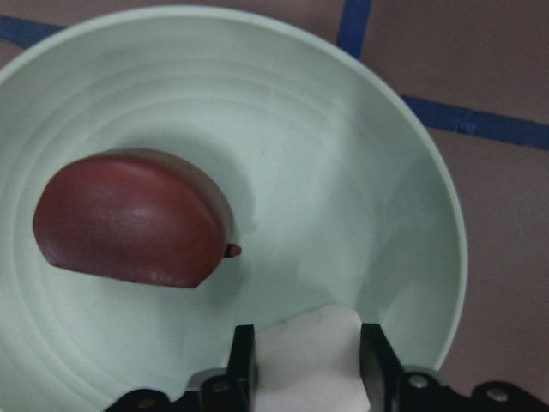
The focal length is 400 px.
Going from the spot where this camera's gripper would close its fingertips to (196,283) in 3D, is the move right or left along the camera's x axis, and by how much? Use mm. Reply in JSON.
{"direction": "left", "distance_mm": 39}

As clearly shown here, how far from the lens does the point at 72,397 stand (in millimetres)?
176

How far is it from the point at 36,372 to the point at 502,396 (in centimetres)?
17.6

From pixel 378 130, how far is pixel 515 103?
6.3 centimetres

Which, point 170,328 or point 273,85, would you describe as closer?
point 273,85

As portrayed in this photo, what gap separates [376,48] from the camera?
14.9cm

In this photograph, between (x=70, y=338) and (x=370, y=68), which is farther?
(x=70, y=338)

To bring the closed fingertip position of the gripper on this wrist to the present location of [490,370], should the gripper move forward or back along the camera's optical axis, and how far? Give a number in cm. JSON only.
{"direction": "forward", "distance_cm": 3.6}

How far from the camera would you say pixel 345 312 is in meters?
0.167

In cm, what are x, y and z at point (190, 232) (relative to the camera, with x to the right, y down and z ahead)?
(-2.8, 0.8, 12.6)

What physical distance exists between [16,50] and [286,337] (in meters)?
0.148

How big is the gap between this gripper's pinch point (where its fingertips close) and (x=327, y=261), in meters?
0.037

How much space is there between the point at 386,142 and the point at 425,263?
5.2 centimetres

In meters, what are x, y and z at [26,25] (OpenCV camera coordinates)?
(-0.090, -0.066, 0.143)

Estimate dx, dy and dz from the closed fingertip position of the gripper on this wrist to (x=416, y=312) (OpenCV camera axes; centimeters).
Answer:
(4.5, -1.4, 0.4)

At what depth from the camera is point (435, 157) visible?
13.4cm

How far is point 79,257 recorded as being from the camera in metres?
0.127

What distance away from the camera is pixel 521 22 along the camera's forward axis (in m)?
0.149

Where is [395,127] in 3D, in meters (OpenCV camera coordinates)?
(0.041, -0.028, 0.137)

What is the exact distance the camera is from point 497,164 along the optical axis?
165mm

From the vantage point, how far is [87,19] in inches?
5.64

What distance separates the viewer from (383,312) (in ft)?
0.563

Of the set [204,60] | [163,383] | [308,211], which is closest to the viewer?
[204,60]

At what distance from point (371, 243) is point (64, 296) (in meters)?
0.131

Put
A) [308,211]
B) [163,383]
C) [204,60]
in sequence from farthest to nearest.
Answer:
[163,383], [308,211], [204,60]

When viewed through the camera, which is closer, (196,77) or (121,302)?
(196,77)

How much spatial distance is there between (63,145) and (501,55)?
0.554ft
